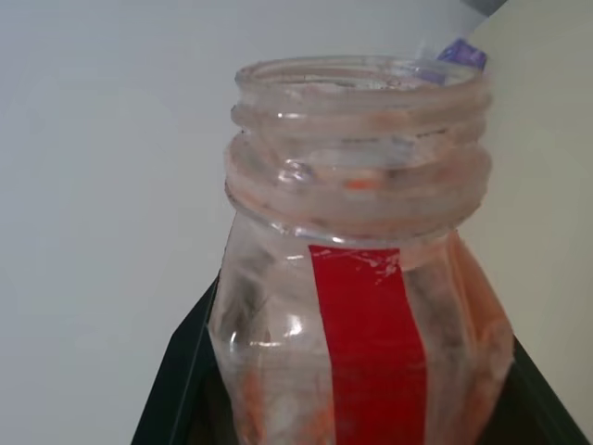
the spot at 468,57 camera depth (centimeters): 55.9
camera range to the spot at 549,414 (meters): 0.062
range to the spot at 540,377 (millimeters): 68
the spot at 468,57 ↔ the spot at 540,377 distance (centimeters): 60.8
